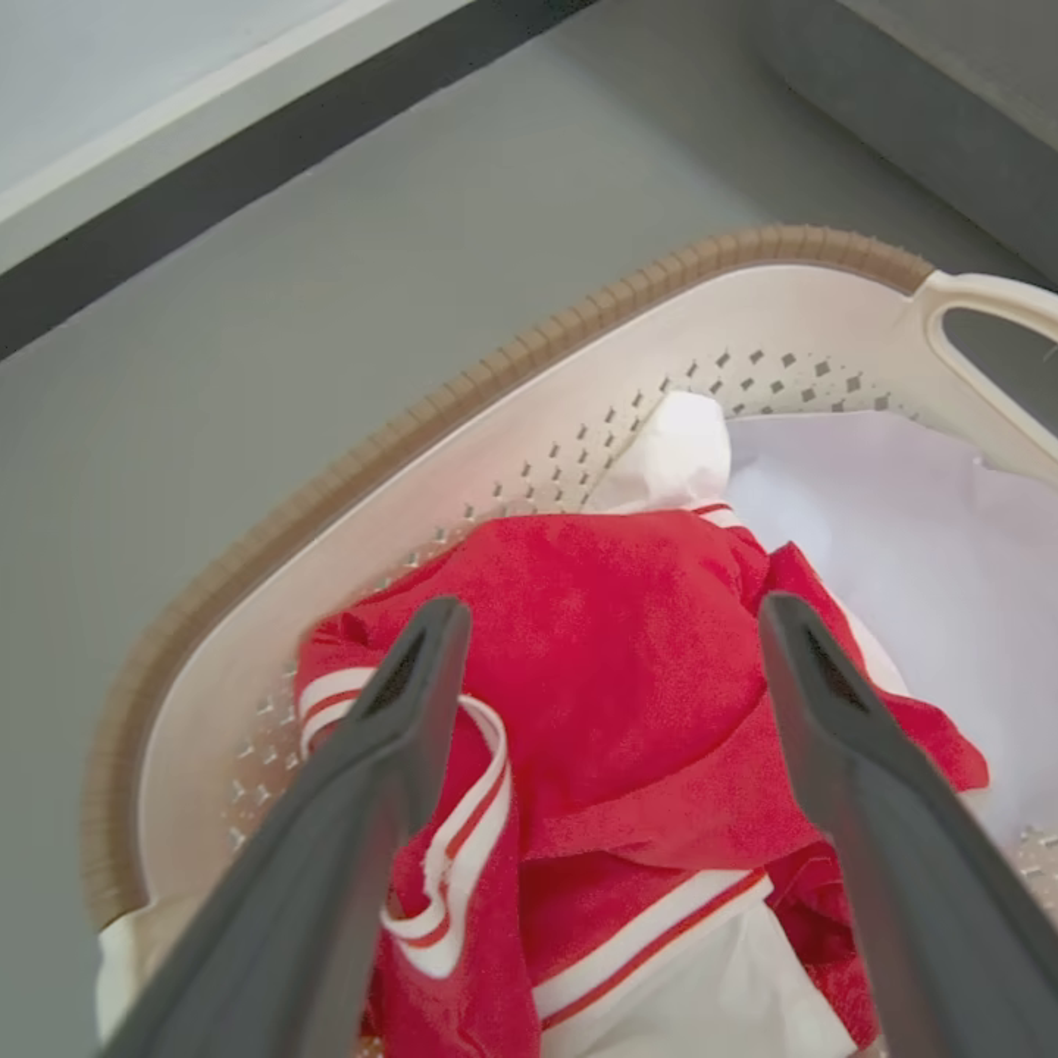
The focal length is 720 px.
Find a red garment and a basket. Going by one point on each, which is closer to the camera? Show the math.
Red garment: at (619, 825), depth ≈ 19.6 cm
Basket: at (782, 321), depth ≈ 25.7 cm
Compare the depths: 19.6 < 25.7
Closer: red garment
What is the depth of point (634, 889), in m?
0.209
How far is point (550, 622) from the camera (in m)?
0.230
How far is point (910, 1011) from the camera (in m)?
0.063
